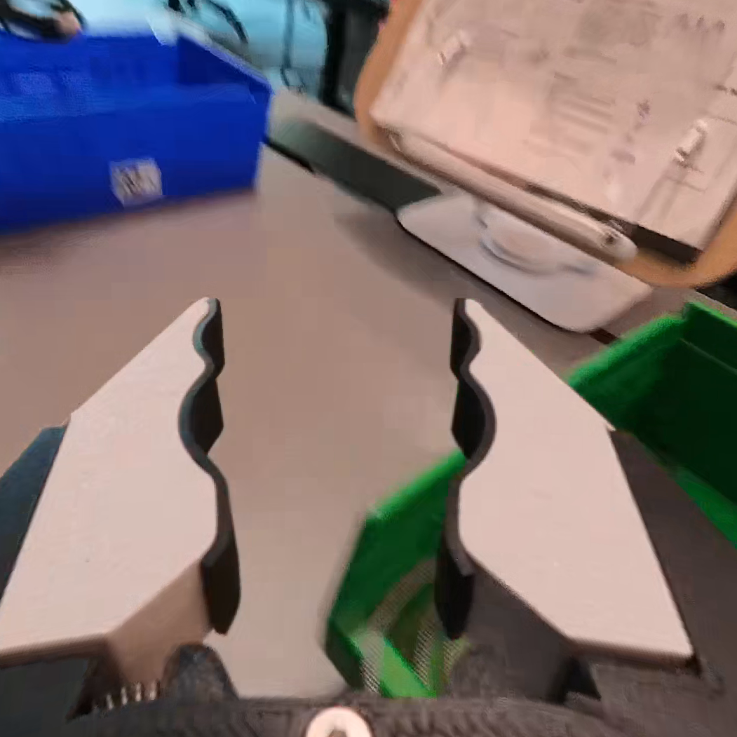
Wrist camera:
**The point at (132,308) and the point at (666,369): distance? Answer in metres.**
Just about 0.378 m.

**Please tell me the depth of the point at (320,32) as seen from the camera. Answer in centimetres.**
Close to 410.6 cm.

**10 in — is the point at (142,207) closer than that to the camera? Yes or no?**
no

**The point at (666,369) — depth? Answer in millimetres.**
Somewhere near 384 mm.

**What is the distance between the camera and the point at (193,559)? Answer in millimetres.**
It's 70 mm away.

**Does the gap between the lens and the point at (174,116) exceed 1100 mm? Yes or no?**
no

